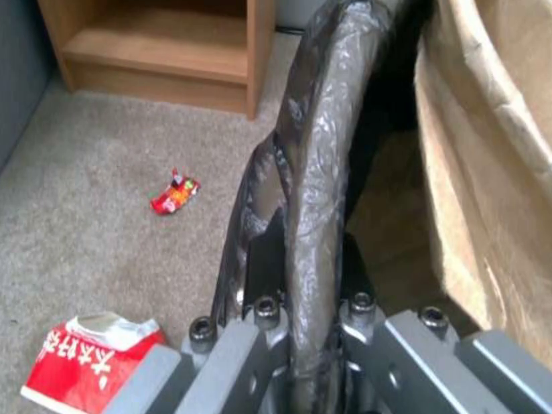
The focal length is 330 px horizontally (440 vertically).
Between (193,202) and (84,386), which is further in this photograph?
(193,202)

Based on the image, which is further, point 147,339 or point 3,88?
point 3,88

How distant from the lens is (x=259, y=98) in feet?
2.296

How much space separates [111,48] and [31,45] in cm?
13.7

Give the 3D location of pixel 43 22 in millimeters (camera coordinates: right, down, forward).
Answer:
(-461, -274, 640)

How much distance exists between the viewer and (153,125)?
0.626 m

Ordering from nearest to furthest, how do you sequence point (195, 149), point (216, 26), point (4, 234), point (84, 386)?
point (84, 386) → point (4, 234) → point (195, 149) → point (216, 26)

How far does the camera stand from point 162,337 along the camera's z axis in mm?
384

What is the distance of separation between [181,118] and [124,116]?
0.358 feet

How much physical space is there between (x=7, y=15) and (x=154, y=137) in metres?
0.267

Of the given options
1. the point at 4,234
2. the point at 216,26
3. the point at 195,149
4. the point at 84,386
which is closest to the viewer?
the point at 84,386

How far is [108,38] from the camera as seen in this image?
68.0cm

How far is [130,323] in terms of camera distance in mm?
378

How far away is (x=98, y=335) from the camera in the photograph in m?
0.363

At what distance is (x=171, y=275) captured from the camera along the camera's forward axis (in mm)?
448

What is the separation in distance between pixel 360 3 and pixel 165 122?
1.871 ft

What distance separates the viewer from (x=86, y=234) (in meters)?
0.475

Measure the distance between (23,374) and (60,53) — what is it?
1.621ft

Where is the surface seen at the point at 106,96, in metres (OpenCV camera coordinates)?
(-0.349, -0.171, 0.673)

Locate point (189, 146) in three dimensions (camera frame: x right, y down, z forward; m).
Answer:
(-0.158, -0.083, 0.601)

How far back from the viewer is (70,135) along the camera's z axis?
592 mm

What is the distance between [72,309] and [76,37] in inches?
18.62

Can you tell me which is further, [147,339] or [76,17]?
[76,17]
